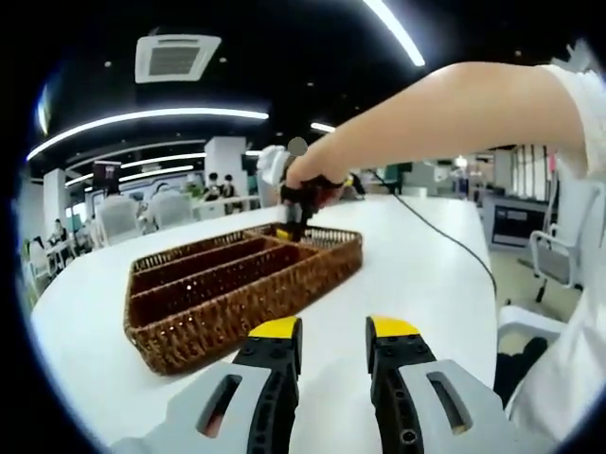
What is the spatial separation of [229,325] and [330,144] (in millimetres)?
246

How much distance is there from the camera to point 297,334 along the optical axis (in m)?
0.091

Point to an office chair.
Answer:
[558, 255]

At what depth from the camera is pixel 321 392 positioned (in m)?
0.111

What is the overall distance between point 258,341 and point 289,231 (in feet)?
0.934

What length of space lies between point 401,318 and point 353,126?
226 millimetres

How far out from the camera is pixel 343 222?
66.6cm

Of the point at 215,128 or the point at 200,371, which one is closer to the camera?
the point at 200,371

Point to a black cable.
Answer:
[423,219]

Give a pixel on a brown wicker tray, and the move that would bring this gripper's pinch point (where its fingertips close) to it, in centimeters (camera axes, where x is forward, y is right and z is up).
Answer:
[236, 320], offset (3.3, -7.8, -2.8)

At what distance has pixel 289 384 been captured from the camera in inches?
2.46

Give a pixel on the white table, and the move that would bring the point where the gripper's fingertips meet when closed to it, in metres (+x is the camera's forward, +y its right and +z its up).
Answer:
(416, 275), offset (0.148, 0.139, -0.012)

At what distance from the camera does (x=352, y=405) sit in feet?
0.319

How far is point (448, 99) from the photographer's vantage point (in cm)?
12.7

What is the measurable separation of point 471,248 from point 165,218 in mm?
2312

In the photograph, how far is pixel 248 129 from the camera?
3.771m

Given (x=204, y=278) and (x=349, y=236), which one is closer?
(x=204, y=278)

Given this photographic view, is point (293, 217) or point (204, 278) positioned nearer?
point (204, 278)

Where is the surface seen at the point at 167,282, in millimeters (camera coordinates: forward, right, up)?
(228, -239, -73)

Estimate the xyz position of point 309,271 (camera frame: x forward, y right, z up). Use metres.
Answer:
(0.227, -0.018, -0.044)

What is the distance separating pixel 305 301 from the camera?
0.741ft
